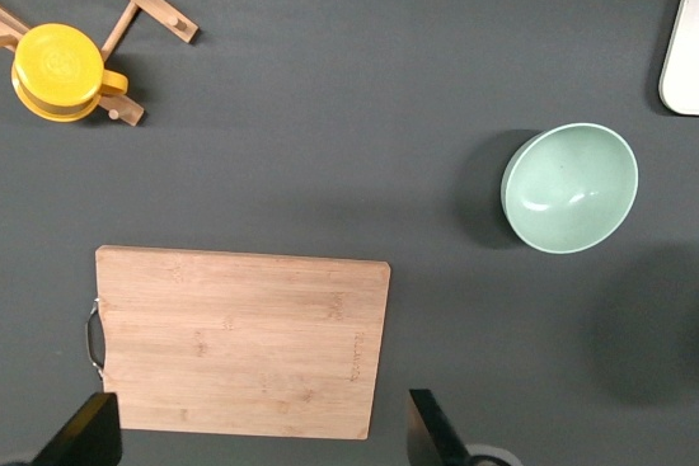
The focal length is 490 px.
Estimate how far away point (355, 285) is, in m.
0.56
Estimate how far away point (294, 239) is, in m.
0.56
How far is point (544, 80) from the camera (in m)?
0.51
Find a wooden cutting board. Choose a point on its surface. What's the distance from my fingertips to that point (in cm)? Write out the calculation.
Where the fingertips would meet: at (265, 422), depth ≈ 16.4 cm
Wooden cutting board: at (229, 344), depth ≈ 58.1 cm
Forward = object depth − fingertip depth = 58.1 − 16.4 = 41.7 cm
Right of the fingertips ≈ -6.8 cm
Down from the fingertips ≈ 6.5 cm
Distance = √(forward² + right² + down²) = √(41.7² + (-6.8)² + 6.5²) = 42.7 cm
